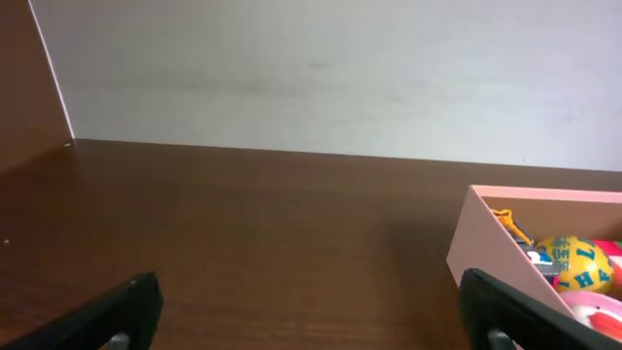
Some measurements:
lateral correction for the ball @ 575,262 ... right
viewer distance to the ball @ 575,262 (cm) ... 28.8
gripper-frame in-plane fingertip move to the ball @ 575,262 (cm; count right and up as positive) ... [24.4, -12.7]
